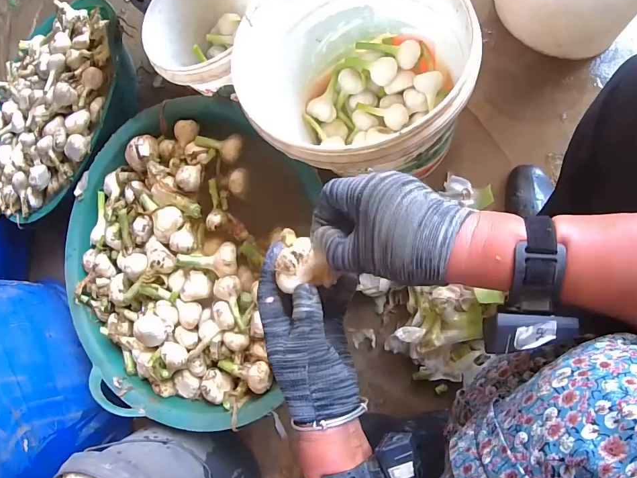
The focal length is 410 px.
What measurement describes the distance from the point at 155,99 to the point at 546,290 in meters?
0.910

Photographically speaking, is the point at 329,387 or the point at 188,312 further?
the point at 188,312

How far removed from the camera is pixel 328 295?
0.386m

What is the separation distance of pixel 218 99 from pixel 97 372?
20.51 inches

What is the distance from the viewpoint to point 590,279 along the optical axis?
0.753ft

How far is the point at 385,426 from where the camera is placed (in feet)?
2.149

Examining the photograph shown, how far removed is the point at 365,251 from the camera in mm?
292

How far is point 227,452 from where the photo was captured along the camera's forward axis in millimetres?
689

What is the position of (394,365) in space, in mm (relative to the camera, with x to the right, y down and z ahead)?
(130, 224, 695)

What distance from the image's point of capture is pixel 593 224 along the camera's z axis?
23.8cm

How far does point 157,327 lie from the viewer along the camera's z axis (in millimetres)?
617

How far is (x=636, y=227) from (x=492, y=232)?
0.106 m

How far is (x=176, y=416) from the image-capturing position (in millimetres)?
623

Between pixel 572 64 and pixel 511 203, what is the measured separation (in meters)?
0.291

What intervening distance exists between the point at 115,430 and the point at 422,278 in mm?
840

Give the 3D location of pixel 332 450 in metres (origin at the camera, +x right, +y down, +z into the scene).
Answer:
(0.006, 0.173, 0.310)

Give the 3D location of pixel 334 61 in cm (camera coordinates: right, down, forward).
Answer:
(1.6, -30.4, 66.4)

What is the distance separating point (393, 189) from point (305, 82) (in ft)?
1.427

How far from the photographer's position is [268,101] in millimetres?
576
